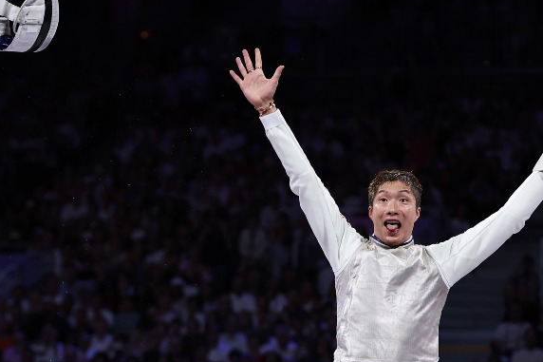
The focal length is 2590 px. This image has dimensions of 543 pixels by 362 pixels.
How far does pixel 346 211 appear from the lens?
22932mm

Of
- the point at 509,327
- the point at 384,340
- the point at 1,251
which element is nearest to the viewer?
the point at 384,340

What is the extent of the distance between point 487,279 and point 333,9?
30.7ft

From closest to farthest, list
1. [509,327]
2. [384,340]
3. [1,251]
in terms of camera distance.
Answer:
[384,340], [509,327], [1,251]

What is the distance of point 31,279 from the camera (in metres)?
23.8

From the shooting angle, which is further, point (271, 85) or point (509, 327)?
point (509, 327)

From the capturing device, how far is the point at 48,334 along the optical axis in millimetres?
21559

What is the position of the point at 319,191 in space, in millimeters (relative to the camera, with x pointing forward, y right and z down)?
(8421, 156, 34)

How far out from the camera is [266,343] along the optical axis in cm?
2037

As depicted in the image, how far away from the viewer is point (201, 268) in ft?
74.0

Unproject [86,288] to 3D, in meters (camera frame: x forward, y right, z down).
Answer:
(22.30, -1.59, 0.92)

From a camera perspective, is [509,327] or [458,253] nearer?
[458,253]

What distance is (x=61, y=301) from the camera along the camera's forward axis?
22.2m

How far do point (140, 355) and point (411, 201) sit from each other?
12.2m

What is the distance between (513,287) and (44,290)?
4.38m

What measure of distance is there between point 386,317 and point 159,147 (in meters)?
18.9

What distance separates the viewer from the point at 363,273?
831 cm

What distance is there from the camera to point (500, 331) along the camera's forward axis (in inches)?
785

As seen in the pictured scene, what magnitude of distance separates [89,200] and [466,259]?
17.0 metres

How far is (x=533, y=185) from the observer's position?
8440mm

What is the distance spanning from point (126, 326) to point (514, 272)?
10.7 ft

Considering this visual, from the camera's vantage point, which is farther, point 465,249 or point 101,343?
point 101,343

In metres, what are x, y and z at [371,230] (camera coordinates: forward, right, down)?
(21.59, 0.83, 0.41)
